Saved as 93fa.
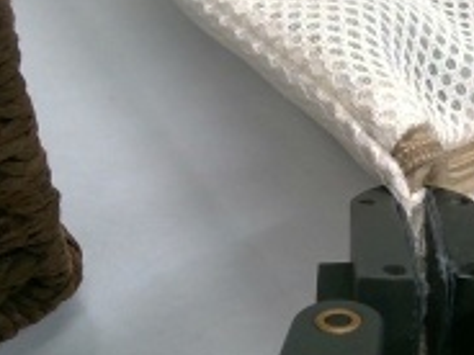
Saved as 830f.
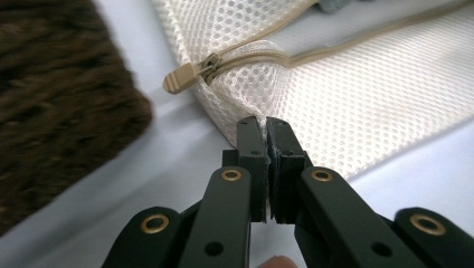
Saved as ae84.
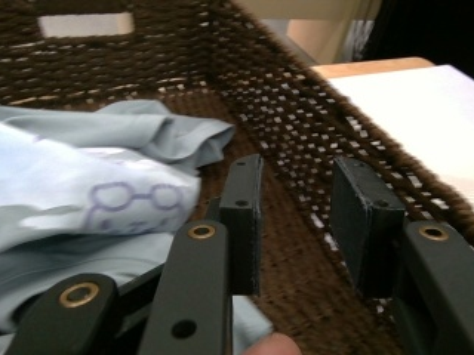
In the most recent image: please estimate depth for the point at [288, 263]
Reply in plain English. Around 25.3 centimetres.
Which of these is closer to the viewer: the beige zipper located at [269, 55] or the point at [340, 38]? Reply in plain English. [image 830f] The beige zipper located at [269, 55], I think.
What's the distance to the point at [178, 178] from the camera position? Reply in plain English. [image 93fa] Looks like 16.2 centimetres.
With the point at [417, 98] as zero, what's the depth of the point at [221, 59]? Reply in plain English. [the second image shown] Around -3.7 centimetres, I think.
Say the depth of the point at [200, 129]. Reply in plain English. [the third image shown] It's roughly 31.5 centimetres from the lens.
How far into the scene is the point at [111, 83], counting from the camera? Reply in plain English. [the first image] 18.4 centimetres, roughly.
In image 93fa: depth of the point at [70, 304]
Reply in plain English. I'd estimate 13.5 centimetres.
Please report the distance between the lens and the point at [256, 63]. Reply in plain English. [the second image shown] Estimated at 10.3 centimetres.
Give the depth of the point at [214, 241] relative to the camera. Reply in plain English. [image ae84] Depth: 7.0 centimetres.
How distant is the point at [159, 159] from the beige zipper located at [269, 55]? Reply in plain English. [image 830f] Best guess: 6.7 centimetres.
